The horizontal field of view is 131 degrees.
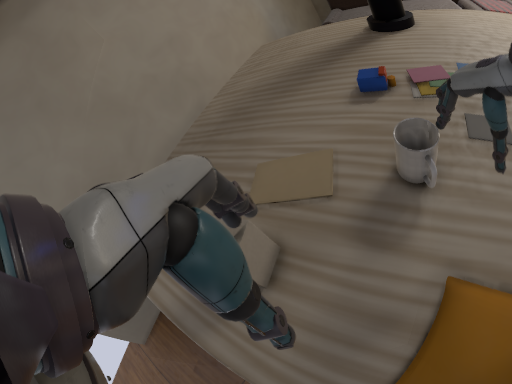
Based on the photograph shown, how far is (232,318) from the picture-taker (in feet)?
0.370

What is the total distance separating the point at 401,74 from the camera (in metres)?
0.547

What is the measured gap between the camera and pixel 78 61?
1.029 metres

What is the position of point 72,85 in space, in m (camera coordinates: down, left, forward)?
(-0.725, 1.250, 1.043)

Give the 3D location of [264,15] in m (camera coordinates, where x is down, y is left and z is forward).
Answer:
(-2.467, -0.119, 2.459)

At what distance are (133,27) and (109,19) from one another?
0.741 ft

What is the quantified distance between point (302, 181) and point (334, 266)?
0.218 metres

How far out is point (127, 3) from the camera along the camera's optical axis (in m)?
1.165

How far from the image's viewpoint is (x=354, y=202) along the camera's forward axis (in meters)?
0.420

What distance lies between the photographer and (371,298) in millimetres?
302

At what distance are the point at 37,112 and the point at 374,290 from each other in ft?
5.996

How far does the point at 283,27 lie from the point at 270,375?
12.600 ft

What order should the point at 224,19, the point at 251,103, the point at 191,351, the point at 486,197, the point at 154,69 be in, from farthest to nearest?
the point at 224,19 > the point at 154,69 > the point at 191,351 > the point at 251,103 > the point at 486,197

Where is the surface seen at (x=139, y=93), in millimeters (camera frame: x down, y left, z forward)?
(-761, 899, 1457)

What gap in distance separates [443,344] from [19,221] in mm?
398

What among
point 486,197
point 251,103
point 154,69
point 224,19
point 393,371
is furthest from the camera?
point 224,19

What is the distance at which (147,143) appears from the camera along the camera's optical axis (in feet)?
5.163

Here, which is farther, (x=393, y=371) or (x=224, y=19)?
(x=224, y=19)

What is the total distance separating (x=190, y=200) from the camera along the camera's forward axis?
0.364 ft

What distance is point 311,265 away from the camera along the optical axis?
0.394 m

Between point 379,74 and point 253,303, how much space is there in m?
0.671

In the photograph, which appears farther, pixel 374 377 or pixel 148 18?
pixel 148 18

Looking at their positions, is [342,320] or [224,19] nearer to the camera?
[342,320]
